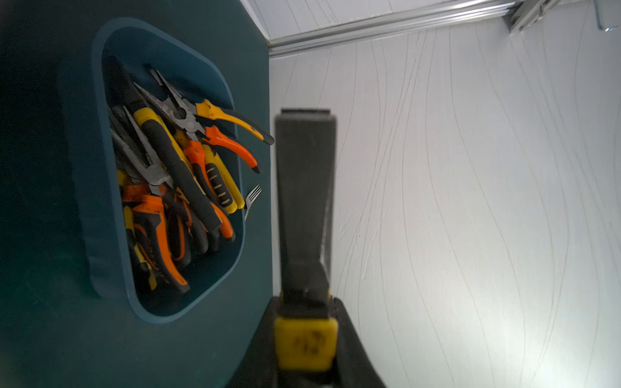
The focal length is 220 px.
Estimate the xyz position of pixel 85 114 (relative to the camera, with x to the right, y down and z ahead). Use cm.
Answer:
(-15.9, -4.9, 15.6)

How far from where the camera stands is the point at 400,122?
52.6 centimetres

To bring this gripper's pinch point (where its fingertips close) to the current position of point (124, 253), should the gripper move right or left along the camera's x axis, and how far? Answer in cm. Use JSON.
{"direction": "left", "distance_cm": 13.4}

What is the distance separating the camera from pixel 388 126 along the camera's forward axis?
533mm

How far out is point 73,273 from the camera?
18.2 cm

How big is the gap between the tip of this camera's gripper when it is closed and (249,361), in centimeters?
3.8

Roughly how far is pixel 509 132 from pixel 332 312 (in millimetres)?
608

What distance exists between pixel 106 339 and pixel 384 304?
0.52 metres

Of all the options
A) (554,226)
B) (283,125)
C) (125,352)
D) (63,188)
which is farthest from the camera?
(554,226)

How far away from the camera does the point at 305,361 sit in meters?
0.07

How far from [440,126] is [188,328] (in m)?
0.60

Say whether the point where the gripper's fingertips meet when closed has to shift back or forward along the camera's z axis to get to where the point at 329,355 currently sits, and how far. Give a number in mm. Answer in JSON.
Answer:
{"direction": "back", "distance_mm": 27}

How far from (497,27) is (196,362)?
82.8 cm

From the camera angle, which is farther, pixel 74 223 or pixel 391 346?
pixel 391 346

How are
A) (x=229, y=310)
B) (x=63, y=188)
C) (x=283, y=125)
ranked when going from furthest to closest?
(x=229, y=310), (x=63, y=188), (x=283, y=125)

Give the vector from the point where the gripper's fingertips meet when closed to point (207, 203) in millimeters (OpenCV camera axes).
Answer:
(-98, -36, 120)

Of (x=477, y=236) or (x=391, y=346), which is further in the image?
(x=391, y=346)

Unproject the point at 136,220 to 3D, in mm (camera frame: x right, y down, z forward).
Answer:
(-148, 27, 189)

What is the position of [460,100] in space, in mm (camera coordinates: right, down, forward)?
(350, -186, 497)

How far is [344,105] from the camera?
1.836ft

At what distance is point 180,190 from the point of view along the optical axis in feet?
0.68

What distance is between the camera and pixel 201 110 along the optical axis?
10.15 inches

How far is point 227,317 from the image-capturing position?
0.38m

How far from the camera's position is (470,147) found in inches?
19.28

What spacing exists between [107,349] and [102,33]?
0.829 feet

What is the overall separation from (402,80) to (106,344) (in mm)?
652
